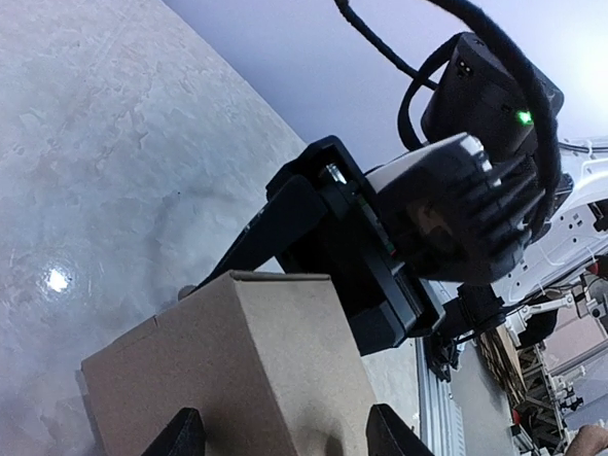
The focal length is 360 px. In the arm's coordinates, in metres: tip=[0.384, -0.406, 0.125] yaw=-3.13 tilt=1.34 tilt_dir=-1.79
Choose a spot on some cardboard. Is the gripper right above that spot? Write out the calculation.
Cardboard: pixel (256, 352)
Spot straight below the gripper: (284, 422)
Offset right in the picture ≈ -0.017 m
Offset up in the picture ≈ 0.015 m
Picture right, in the arm's axes = (cos(yaw), sin(yaw)) = (cos(-3.13), sin(-3.13)) = (-1.000, -0.012)
Picture up, in the arm's axes = (-sin(yaw), cos(yaw)) = (0.012, -1.000)
Move = offset right × picture right + offset up × picture up = -0.017 × (-1.000, -0.012) + 0.015 × (0.012, -1.000) = (0.017, -0.015) m
Goal = tip + move = (0.384, -0.406) + (0.017, -0.015) = (0.401, -0.421) m
Length of the move = √(0.017² + (-0.015)²) = 0.023 m
Lined up (within 0.02 m)? 0.023 ≥ 0.02, so no
